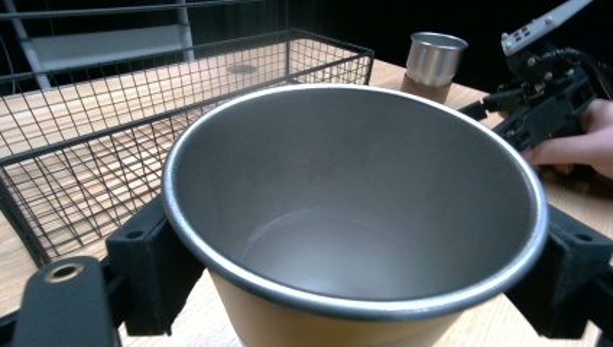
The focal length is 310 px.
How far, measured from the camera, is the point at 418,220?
102mm

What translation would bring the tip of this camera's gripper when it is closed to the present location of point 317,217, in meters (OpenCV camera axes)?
(-0.005, 0.010, 0.015)

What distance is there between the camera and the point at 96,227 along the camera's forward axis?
22.9 centimetres

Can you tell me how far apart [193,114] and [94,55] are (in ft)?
5.193

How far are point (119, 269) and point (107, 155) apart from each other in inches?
11.30

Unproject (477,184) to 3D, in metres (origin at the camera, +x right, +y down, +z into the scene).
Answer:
(0.044, 0.003, 0.080)

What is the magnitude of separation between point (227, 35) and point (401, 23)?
4.670ft

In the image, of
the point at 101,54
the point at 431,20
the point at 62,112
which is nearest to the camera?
the point at 62,112

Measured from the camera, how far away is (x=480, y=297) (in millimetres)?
48

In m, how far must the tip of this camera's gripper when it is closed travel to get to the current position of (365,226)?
0.023

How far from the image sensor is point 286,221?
0.409 feet

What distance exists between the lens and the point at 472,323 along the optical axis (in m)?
0.190

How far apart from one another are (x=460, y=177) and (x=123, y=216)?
0.243 meters

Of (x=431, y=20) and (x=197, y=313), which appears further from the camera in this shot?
(x=431, y=20)

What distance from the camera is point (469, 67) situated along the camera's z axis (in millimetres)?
1160

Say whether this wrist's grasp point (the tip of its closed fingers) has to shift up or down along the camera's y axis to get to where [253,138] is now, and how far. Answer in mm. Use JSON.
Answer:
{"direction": "up", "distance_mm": 18}

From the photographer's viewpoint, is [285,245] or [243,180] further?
[285,245]

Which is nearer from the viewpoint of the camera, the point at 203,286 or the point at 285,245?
the point at 285,245

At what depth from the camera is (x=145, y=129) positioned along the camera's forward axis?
0.347 m

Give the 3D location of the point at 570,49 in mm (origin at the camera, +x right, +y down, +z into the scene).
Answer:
(225, -106, 266)

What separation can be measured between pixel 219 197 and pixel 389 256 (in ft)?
0.228

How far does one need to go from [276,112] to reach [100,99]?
407 millimetres

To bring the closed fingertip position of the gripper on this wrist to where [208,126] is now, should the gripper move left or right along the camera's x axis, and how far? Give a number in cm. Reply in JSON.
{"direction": "left", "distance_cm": 3.4}

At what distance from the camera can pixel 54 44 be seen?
142.8 centimetres

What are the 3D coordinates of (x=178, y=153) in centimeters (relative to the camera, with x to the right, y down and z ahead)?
(-2.9, -0.4, 7.0)

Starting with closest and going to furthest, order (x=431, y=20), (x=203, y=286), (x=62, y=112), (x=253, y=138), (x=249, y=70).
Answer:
(x=253, y=138) < (x=203, y=286) < (x=62, y=112) < (x=249, y=70) < (x=431, y=20)

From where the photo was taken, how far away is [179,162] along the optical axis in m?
0.069
